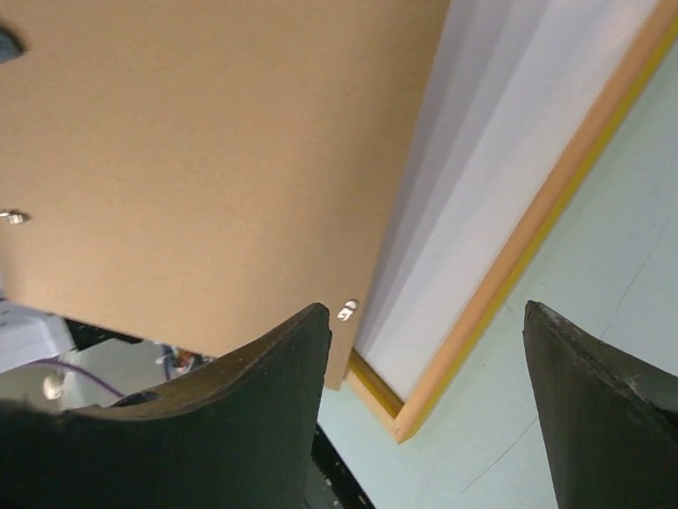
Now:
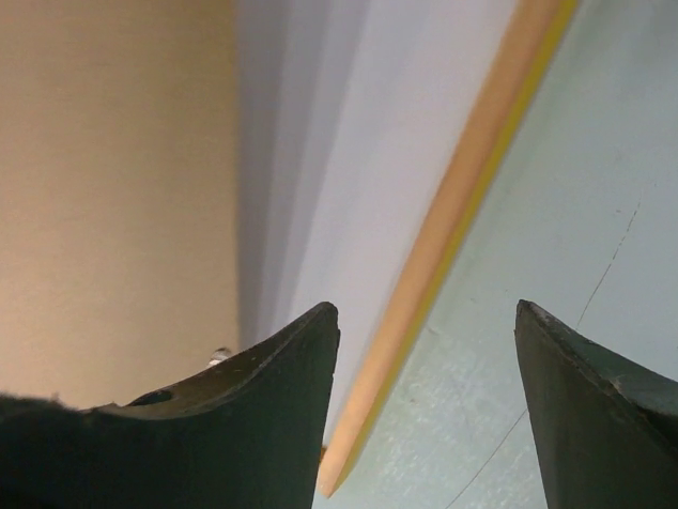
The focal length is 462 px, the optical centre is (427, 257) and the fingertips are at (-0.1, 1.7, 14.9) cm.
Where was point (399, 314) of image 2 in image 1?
[486, 294]
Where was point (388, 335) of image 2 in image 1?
[476, 308]
